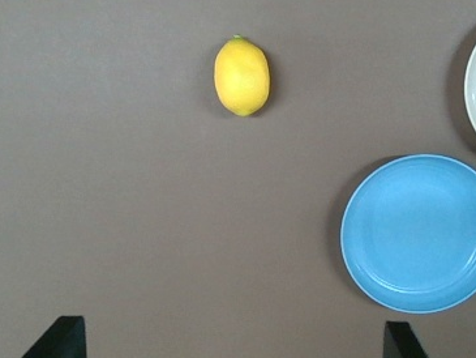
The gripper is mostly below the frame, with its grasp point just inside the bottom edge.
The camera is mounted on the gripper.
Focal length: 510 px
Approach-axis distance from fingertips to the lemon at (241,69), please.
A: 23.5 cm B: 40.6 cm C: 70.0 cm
B
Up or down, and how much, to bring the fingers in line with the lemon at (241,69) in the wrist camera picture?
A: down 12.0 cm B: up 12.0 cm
B
